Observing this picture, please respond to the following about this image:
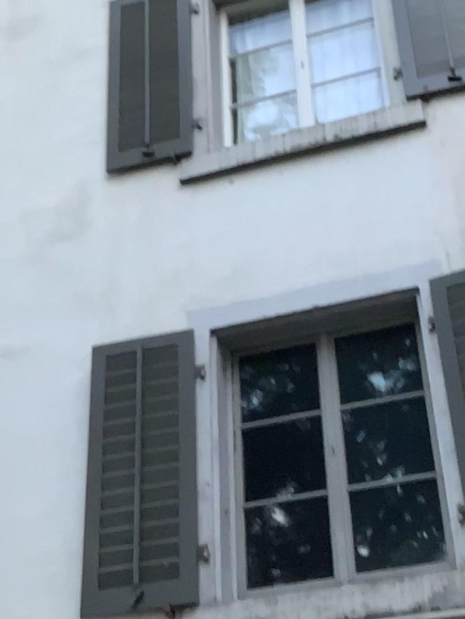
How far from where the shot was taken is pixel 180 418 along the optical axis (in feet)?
16.4

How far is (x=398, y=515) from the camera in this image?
15.4ft

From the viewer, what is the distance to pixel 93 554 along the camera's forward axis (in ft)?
16.0

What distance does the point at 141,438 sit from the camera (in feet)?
16.5

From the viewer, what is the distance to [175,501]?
15.9ft
